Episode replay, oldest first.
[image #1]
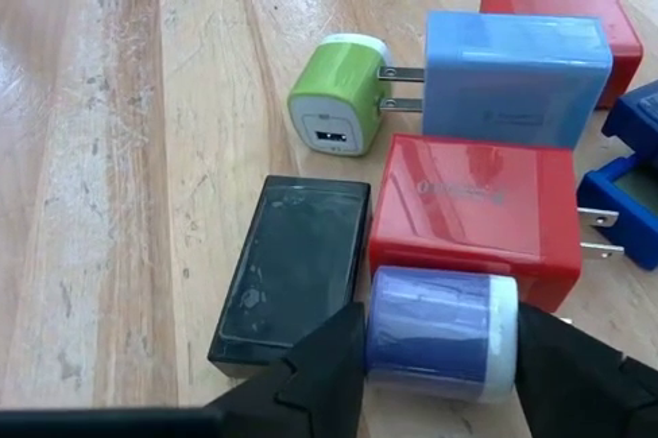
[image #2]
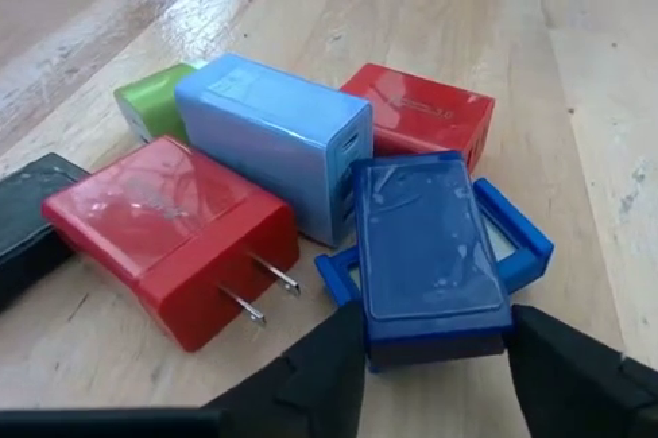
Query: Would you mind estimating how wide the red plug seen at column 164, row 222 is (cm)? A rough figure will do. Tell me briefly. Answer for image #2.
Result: Around 6 centimeters, I'd say.
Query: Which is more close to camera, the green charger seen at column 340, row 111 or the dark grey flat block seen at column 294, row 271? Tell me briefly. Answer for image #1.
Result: The dark grey flat block, I think.
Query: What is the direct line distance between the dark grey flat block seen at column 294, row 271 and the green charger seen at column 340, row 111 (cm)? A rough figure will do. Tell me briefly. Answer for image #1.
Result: Looks like 6 centimeters.
